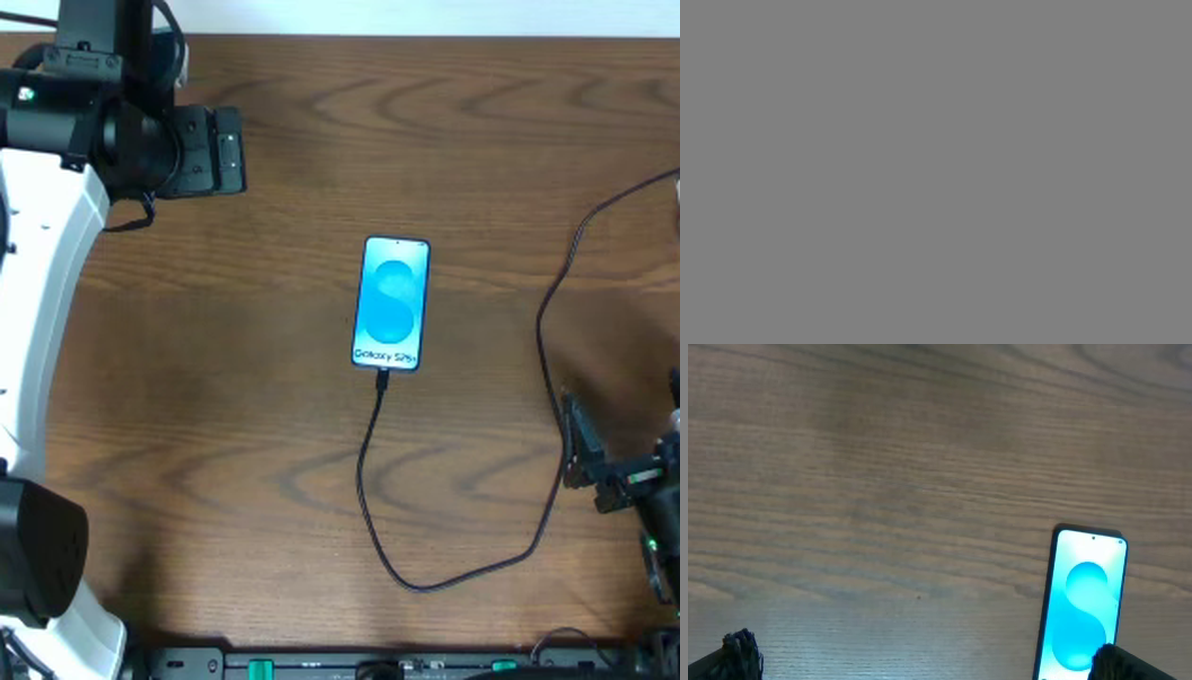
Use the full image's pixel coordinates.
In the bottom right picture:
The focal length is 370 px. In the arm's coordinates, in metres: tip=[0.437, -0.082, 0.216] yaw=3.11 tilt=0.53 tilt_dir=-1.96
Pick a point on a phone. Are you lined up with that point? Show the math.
Phone: pixel (1081, 610)
Going straight down, the gripper lands at: (870, 584)
Error right in the picture ≈ 0.193 m
Error up in the picture ≈ -0.024 m
Picture right, in the arm's axes = (cos(yaw), sin(yaw)) = (cos(3.11), sin(3.11)) = (-1.000, 0.032)
Picture up, in the arm's axes = (-sin(yaw), cos(yaw)) = (-0.032, -1.000)
Move = error right × picture right + error up × picture up = 0.193 × (-1.000, 0.032) + (-0.024) × (-0.032, -1.000) = (-0.192, 0.030) m
Goal = tip + move = (0.437, -0.082) + (-0.192, 0.030) = (0.245, -0.052) m
Distance to move = √((-0.192)² + 0.030²) = 0.194 m
Lined up (within 0.02 m)? 0.194 ≥ 0.02, so no
